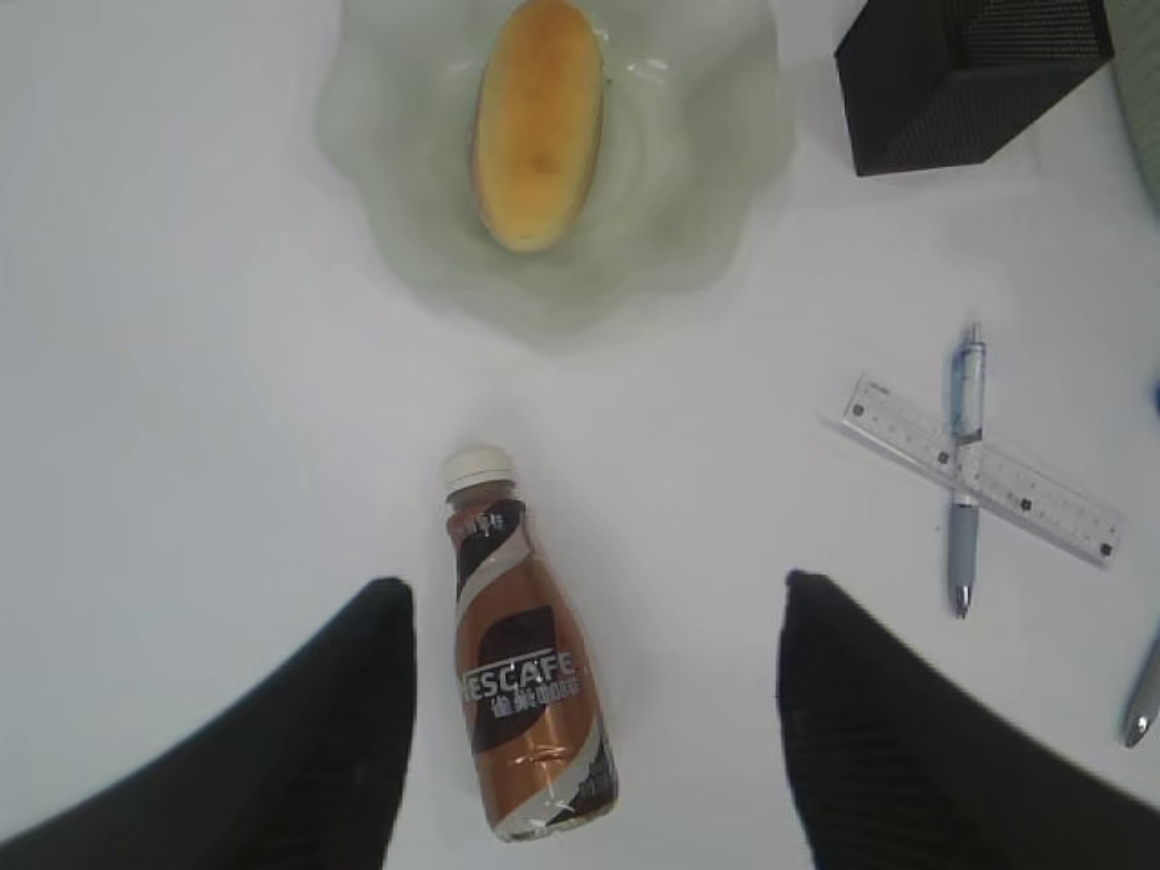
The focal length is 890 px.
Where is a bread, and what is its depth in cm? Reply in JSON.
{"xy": [537, 118], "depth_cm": 39.7}
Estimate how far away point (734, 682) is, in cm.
43.2
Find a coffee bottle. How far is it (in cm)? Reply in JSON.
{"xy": [522, 698], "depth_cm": 36.7}
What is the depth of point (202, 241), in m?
0.44
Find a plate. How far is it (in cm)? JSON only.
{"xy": [725, 202], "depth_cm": 43.8}
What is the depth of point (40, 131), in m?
0.45
